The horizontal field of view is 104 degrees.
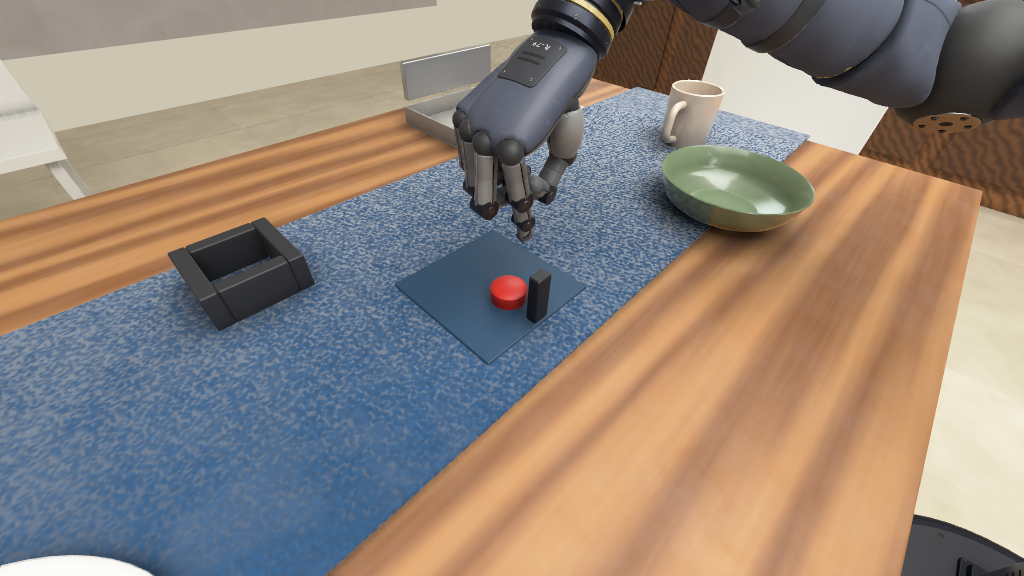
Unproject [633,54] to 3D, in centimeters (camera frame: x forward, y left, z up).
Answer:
(286.4, -85.8, 164.9)

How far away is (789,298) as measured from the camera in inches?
16.64

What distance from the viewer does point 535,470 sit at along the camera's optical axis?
11.24 inches

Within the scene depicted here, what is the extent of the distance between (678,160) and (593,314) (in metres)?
0.313

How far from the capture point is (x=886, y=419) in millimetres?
323

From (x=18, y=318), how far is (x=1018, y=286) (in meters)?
2.736

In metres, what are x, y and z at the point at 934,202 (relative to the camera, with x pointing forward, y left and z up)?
(0.578, -0.602, 0.122)

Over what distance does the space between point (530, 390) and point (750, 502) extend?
169 mm

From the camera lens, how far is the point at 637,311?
403 millimetres

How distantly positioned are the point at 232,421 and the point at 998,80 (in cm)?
61.6

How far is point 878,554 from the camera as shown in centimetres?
25.4

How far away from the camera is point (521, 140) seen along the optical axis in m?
0.258

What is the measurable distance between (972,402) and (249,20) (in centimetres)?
612.7

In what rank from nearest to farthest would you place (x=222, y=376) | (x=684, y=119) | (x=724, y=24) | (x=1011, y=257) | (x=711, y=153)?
(x=724, y=24) → (x=222, y=376) → (x=711, y=153) → (x=684, y=119) → (x=1011, y=257)

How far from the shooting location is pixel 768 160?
553mm

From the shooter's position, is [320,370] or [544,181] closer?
[544,181]

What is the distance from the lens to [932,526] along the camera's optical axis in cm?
71.0

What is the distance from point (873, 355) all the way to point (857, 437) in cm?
10.3

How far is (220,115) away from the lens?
2.622 m

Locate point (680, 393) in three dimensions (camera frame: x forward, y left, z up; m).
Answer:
(0.335, -0.139, -0.087)

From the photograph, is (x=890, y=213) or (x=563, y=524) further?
(x=890, y=213)

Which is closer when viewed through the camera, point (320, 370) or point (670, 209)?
point (320, 370)

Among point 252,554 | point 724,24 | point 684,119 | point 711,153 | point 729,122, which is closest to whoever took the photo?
point 252,554
